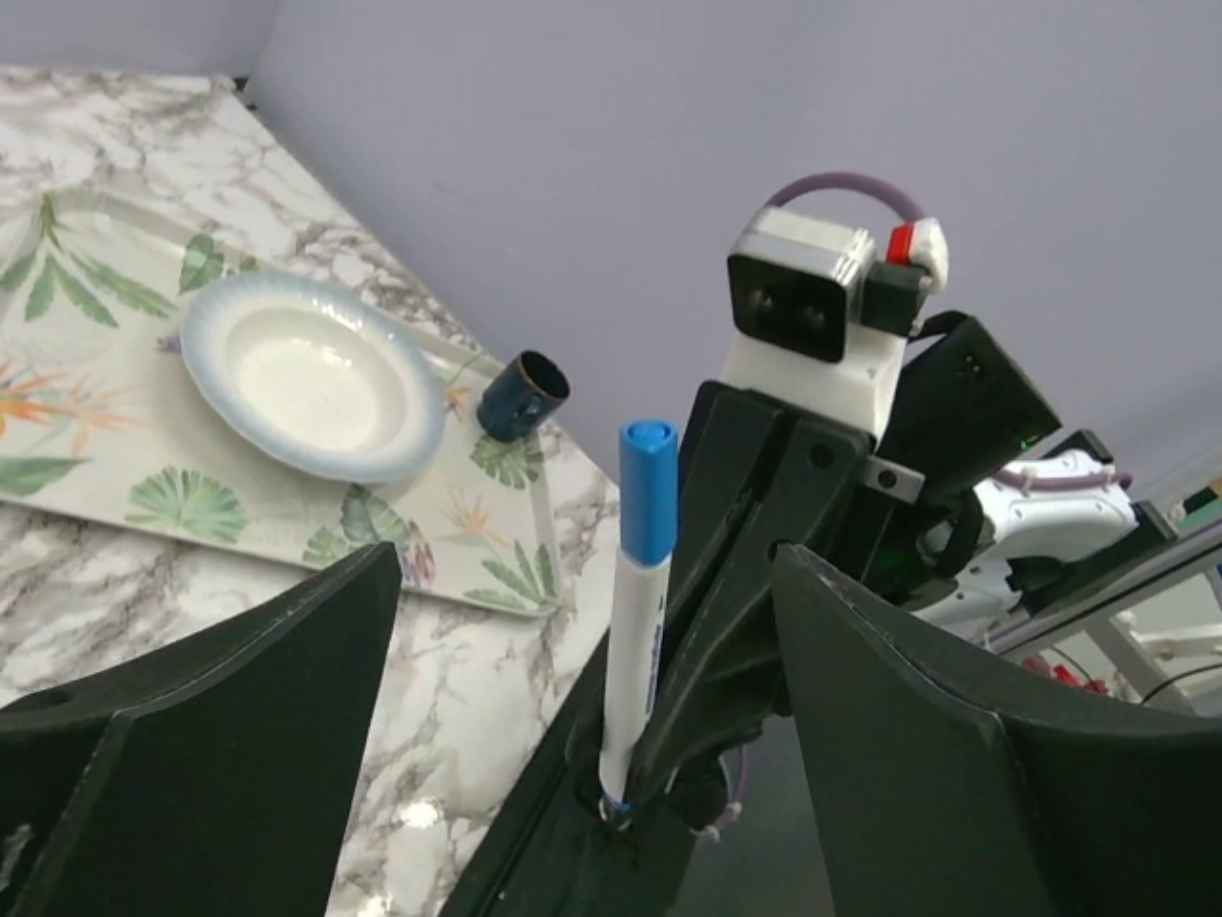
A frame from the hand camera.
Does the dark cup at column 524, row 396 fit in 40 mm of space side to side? nope
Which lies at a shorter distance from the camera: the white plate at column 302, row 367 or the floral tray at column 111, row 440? the floral tray
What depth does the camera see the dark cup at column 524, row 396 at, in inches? 27.9 in
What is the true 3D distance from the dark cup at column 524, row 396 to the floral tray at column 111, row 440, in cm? 33.5 cm
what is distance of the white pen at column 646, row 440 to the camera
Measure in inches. 6.0 in
